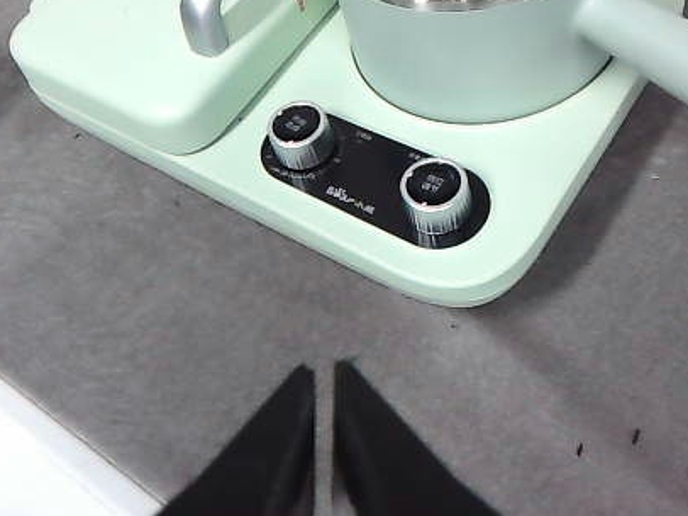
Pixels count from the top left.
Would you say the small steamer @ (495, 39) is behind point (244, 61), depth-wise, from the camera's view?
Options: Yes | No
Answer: No
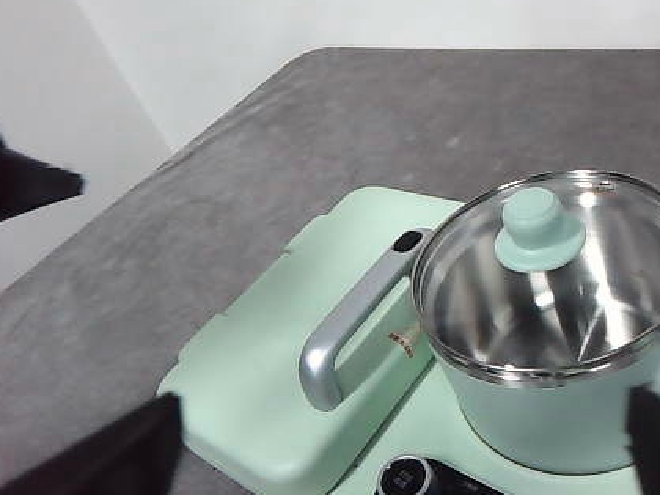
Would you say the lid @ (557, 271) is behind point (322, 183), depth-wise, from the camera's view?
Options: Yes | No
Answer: No
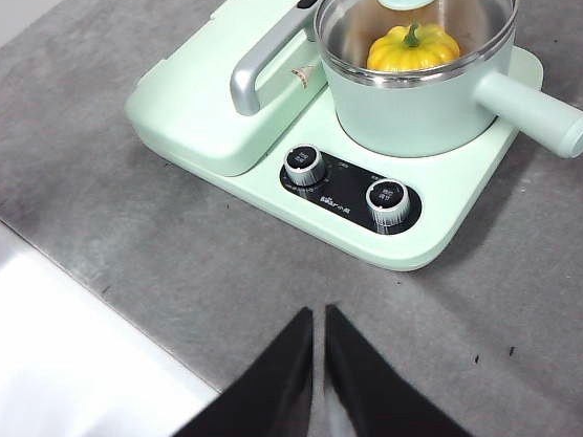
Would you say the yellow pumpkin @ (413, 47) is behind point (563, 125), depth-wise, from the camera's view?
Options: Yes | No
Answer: Yes
